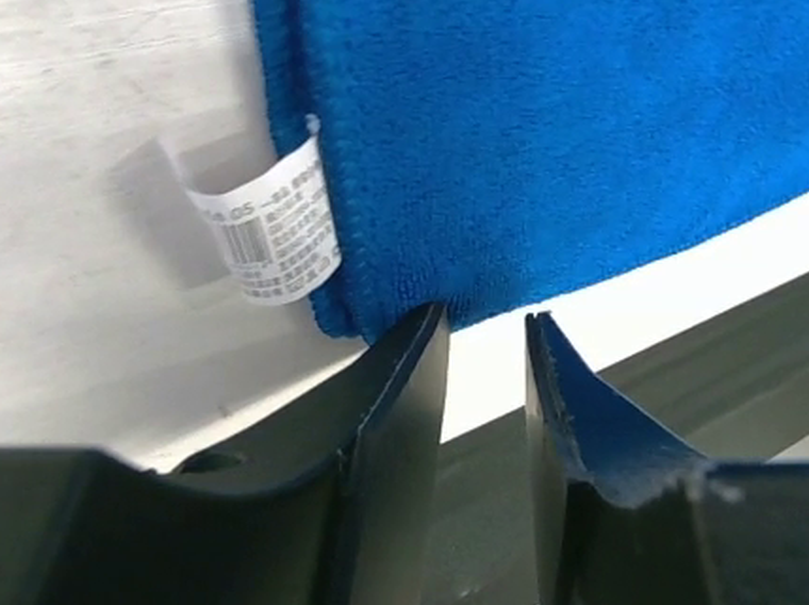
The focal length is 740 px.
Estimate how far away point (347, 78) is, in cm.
10.8
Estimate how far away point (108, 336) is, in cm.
11.5
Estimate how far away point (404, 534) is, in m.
0.099
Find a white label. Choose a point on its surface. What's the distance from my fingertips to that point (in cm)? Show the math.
Where the fingertips would meet: at (482, 323), depth: about 14.9 cm
White label: at (276, 230), depth: about 11.2 cm
Ahead = object depth - fingertip depth = 11.2 - 14.9 = -3.7 cm
Right of the fingertips: about -3.0 cm
Down from the fingertips: about -1.8 cm
Straight-line distance = sqrt(ahead^2 + right^2 + down^2) = sqrt((-3.7)^2 + (-3.0)^2 + (-1.8)^2) = 5.1 cm
